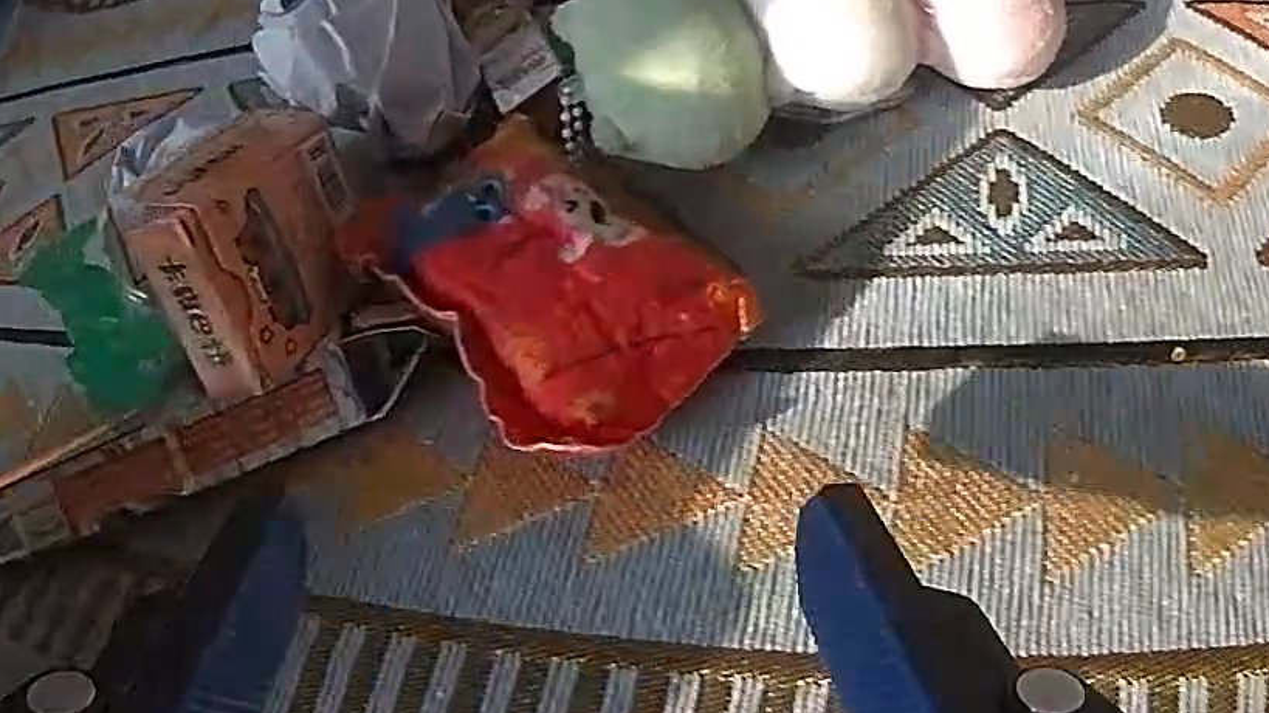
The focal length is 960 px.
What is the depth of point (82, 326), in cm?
21.0
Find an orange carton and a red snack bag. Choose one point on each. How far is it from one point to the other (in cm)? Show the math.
Orange carton: pixel (226, 230), depth ≈ 17.4 cm
Red snack bag: pixel (589, 321), depth ≈ 17.0 cm
Difference across the image ≈ 7.0 cm
Depth difference = 17.4 - 17.0 = 0.4 cm
Distance = √(difference across the image² + depth difference²) = √(7.0² + 0.4²) = 7.0 cm
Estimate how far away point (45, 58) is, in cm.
39.4
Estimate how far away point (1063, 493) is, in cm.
14.0
